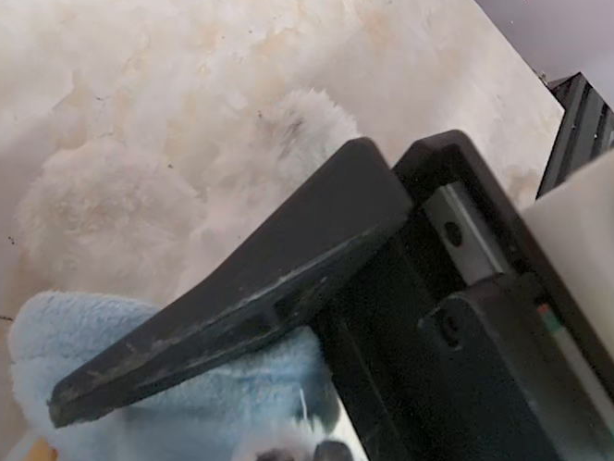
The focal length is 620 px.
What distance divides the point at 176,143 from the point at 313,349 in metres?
0.20

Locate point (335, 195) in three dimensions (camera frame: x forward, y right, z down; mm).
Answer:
(131, 6, -8)

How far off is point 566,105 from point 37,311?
624 millimetres

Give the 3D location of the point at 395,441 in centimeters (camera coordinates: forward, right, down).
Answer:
(16.3, 2.2, 4.7)

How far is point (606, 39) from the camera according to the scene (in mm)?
647

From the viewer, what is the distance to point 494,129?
21.30 inches

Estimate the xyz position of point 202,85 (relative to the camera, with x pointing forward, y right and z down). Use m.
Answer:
(0.368, -0.064, -0.084)

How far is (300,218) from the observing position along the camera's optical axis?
0.424 ft

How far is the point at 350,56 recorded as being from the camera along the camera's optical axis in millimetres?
462

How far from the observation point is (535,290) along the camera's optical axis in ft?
0.44

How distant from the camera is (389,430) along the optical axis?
6.48 inches

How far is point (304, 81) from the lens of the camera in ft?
1.38

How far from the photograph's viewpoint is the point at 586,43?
659 millimetres

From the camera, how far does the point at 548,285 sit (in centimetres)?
13.6
